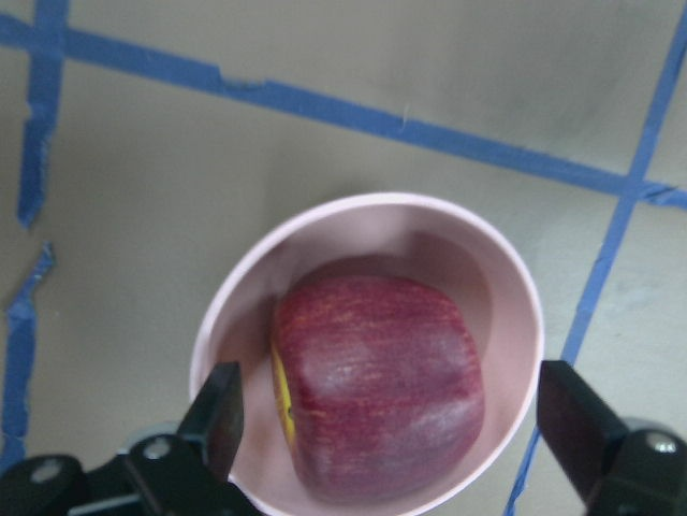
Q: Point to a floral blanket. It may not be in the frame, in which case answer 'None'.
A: None
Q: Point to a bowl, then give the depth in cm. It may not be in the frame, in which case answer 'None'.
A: x=456, y=259, 18.8 centimeters
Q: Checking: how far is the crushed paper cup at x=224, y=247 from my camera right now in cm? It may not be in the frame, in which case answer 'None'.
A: None
